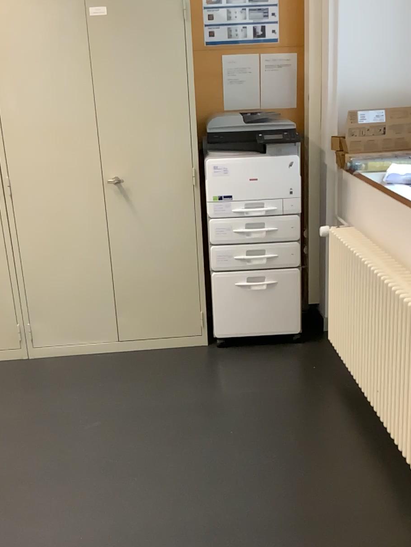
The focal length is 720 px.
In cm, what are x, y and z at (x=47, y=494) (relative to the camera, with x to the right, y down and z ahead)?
(-59, 82, 268)

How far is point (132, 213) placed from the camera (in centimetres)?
386

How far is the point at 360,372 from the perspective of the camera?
3.15 m

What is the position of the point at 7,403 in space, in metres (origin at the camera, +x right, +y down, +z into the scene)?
(-0.95, 0.62, 3.47)

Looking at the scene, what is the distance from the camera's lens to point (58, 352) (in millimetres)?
4037

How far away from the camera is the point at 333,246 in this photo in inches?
132

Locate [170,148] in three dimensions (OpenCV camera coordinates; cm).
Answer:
(-18, -65, 379)

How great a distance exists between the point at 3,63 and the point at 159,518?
2.32m

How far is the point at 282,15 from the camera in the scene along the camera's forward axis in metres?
4.09

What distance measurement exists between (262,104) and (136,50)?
2.96 feet

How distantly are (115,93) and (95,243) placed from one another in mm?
778

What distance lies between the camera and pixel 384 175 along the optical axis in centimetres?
331

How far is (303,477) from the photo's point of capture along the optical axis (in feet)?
8.86

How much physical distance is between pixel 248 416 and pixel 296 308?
0.96 meters

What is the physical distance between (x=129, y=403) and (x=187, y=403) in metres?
0.27

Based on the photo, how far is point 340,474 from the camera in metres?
2.70

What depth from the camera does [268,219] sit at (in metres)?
3.84
